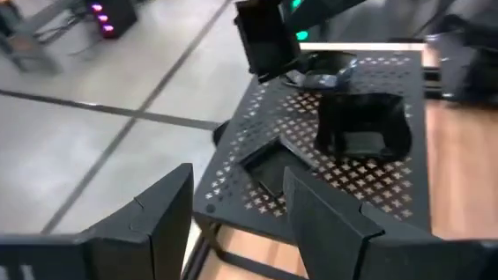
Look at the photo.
If you stood beside the camera facing the same way as the lens, which side is the rounded dark plate at (363, 123) on, left or right? -> right
Which way, left or right, should you tell someone standing in front of the camera and facing it to turn so the rounded dark plate at (363, 123) is straight ahead? -> left
